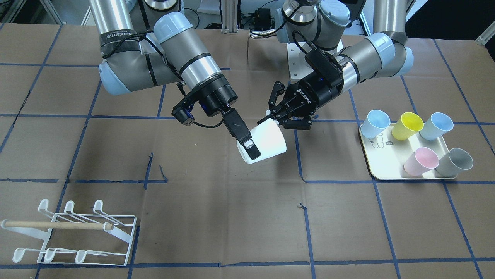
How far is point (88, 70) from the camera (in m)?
1.048
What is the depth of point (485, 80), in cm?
113.2
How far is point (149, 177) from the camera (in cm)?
84.8
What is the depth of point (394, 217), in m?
0.826
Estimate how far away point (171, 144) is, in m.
0.906
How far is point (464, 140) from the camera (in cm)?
97.9
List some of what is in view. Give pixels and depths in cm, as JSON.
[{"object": "aluminium frame post", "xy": [229, 7], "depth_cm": 109.1}]
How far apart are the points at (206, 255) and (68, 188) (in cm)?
47.1
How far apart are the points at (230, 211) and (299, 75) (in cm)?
60.7
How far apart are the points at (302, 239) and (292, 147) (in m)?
0.300
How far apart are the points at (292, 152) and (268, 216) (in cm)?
23.6
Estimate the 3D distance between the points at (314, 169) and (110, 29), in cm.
68.6
